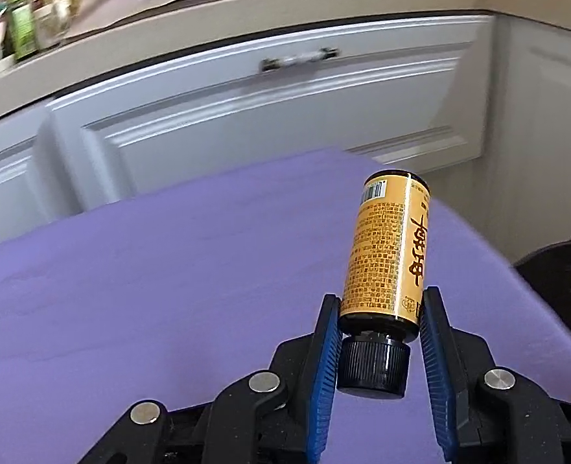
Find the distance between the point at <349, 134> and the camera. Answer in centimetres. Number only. 65.4
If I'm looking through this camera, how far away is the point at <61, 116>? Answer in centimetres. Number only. 50.0
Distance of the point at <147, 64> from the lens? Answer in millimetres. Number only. 530
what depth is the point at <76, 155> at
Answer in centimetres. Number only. 54.0
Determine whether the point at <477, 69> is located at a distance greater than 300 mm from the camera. Yes
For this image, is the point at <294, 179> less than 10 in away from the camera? No
